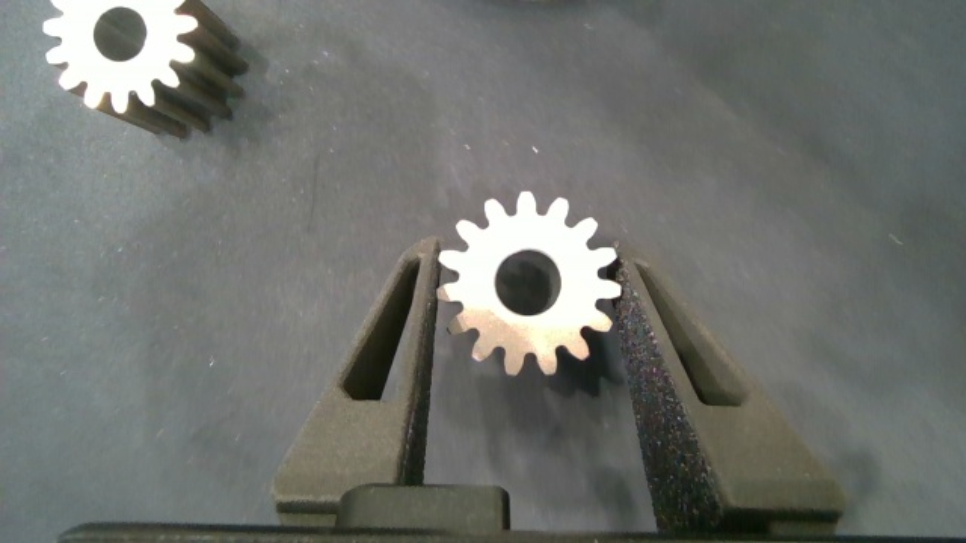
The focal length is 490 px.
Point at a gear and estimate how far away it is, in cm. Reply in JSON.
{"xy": [535, 234], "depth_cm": 11.9}
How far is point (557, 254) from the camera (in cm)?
11.8
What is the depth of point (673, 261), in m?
0.150
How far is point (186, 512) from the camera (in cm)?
15.2
